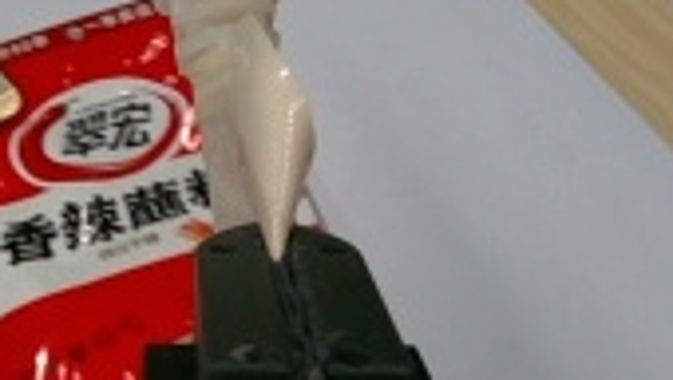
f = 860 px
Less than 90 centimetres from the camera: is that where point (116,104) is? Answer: Yes.
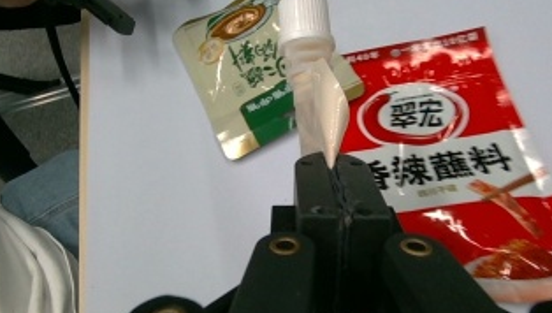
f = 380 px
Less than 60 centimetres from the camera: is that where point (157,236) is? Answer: Yes.
